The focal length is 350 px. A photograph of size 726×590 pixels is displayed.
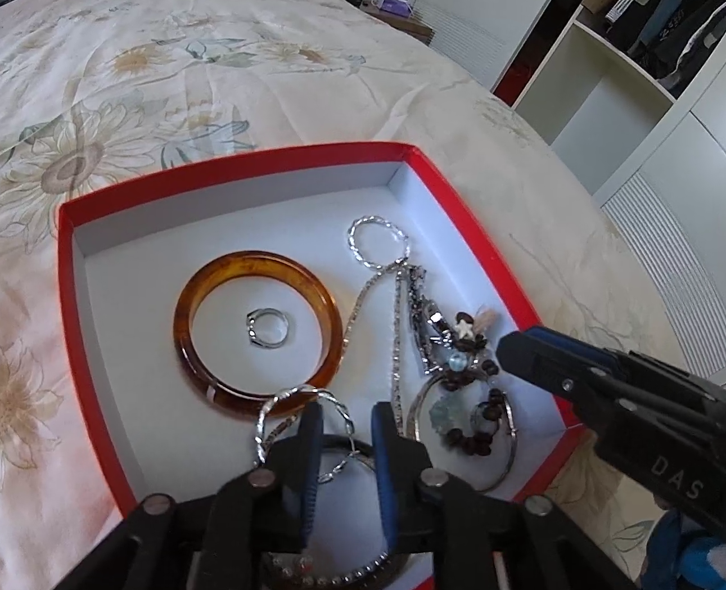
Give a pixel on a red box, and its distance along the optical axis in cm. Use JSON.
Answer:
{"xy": [71, 302], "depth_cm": 9.5}

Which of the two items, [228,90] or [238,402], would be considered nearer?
[238,402]

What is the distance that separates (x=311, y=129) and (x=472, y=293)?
16.2 centimetres

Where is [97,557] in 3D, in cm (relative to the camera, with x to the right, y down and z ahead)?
(-5.4, 5.2, 3.8)

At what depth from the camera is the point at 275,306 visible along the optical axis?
158 millimetres

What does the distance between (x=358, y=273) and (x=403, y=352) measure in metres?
0.049

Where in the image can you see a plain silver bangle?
(499,471)

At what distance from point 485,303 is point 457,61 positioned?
1.557 meters

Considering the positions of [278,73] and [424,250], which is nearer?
[424,250]

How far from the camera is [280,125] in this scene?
0.224 metres

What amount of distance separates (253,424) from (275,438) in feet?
0.034

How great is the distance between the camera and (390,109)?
284mm

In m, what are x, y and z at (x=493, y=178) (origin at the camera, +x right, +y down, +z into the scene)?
(0.115, -0.103, 0.277)

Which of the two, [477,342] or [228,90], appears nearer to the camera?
[477,342]

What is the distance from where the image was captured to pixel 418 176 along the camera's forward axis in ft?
0.693

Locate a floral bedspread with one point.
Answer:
[71, 111]

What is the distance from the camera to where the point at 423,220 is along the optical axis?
218 millimetres

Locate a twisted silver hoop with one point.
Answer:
(296, 409)

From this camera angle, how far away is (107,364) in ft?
0.387

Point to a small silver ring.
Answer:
(268, 328)

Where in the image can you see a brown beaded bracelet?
(470, 387)

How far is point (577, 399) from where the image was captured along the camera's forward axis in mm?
108

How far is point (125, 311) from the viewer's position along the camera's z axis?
0.430 feet
